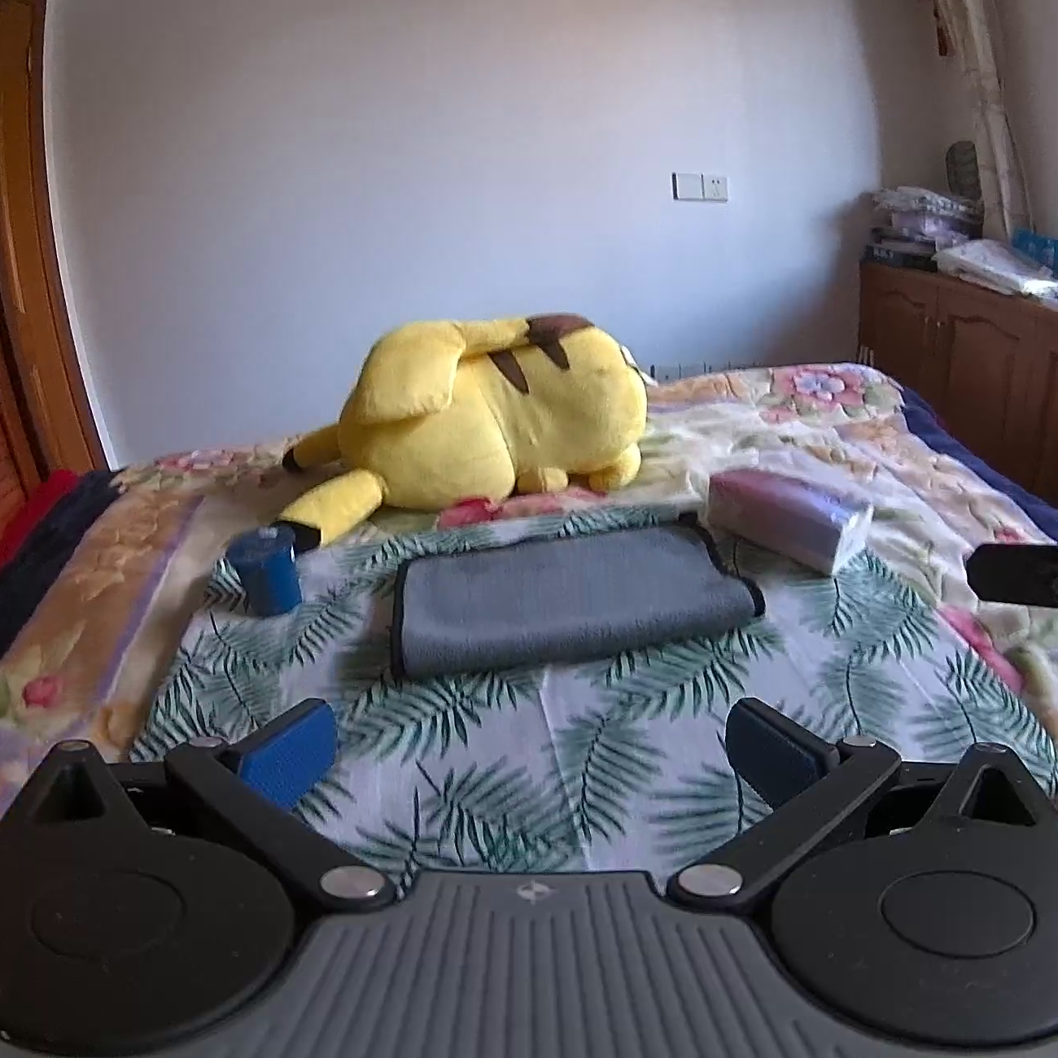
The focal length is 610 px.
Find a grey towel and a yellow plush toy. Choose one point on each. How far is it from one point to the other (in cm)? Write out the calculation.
Grey towel: pixel (609, 592), depth ≈ 50.1 cm
Yellow plush toy: pixel (491, 409), depth ≈ 69.4 cm
Gap in the image plane ≈ 23.4 cm
Depth gap = 69.4 - 50.1 = 19.3 cm
Distance = sqrt(gap in the image plane^2 + depth gap^2) = sqrt(23.4^2 + 19.3^2) = 30.3 cm
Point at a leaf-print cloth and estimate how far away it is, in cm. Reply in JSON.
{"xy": [595, 766], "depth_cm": 36.3}
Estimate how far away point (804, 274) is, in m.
1.60
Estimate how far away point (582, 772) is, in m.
0.36
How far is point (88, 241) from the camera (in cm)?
123.1
